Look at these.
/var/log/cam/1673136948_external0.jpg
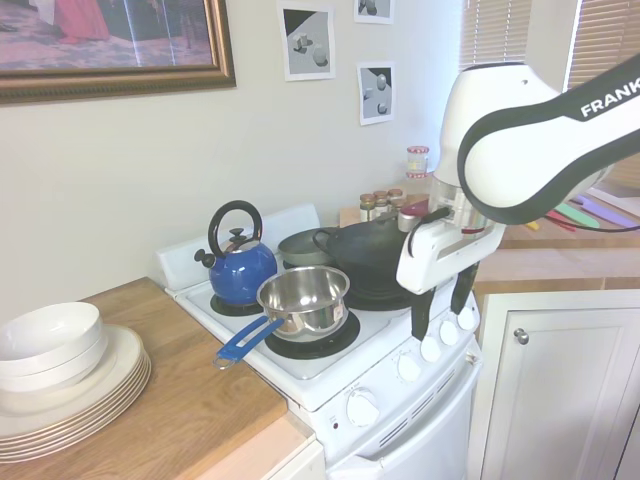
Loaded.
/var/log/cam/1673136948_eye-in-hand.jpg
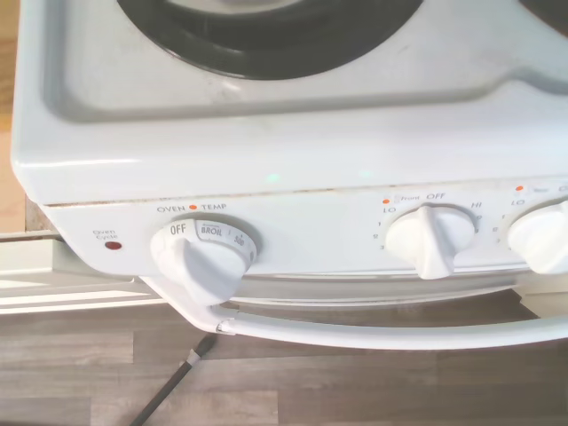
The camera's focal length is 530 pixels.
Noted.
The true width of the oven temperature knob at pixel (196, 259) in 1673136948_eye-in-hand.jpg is 5.5 centimeters.
